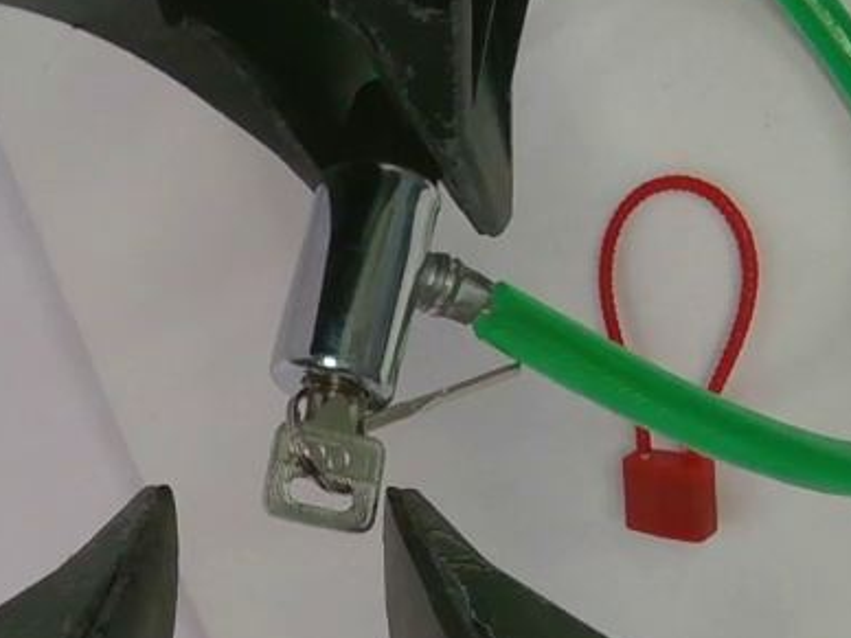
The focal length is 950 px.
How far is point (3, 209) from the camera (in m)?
0.701
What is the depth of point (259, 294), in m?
0.539
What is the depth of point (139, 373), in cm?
66.0
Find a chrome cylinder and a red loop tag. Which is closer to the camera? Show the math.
Chrome cylinder: pixel (345, 323), depth ≈ 15.5 cm
Red loop tag: pixel (670, 479), depth ≈ 36.9 cm
Depths: 15.5 < 36.9
Answer: chrome cylinder
